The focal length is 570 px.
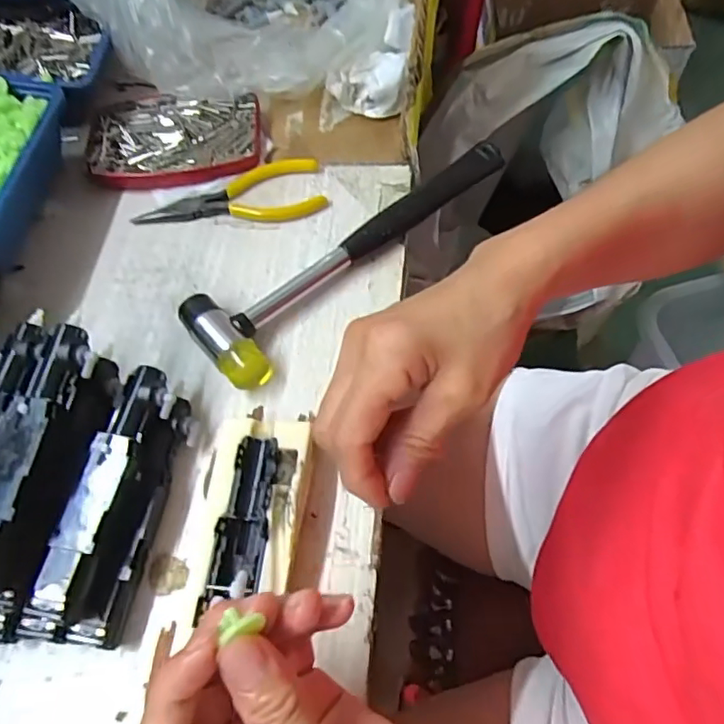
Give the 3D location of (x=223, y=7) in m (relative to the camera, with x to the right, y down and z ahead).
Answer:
(-0.118, -0.303, 0.484)

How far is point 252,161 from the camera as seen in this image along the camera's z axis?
0.393 meters

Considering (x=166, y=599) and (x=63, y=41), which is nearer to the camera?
(x=166, y=599)

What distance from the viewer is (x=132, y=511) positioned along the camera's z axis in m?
0.268

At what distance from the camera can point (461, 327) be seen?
8.60 inches

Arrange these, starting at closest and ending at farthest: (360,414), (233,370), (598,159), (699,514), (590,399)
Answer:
(360,414) → (699,514) → (233,370) → (590,399) → (598,159)

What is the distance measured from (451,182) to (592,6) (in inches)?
37.98

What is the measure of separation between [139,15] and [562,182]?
0.463 m

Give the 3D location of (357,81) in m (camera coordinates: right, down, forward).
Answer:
(-0.003, -0.201, 0.406)

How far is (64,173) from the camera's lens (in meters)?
0.407

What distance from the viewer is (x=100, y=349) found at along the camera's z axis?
33.6cm

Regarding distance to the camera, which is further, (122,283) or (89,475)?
(122,283)

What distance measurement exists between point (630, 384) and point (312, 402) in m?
0.253

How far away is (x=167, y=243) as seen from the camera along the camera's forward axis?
0.372 metres

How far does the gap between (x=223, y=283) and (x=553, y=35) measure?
1.412ft

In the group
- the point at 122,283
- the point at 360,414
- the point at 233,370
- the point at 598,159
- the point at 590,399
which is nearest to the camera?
the point at 360,414

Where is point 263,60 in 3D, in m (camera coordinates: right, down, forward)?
(-0.068, -0.210, 0.395)

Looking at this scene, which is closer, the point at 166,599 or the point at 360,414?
the point at 360,414

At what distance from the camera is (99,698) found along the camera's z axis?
0.251 meters

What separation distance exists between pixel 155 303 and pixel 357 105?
0.668ft

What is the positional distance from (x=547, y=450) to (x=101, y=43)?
44.4 cm

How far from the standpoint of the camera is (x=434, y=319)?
219mm

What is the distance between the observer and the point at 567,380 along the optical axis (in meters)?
0.432
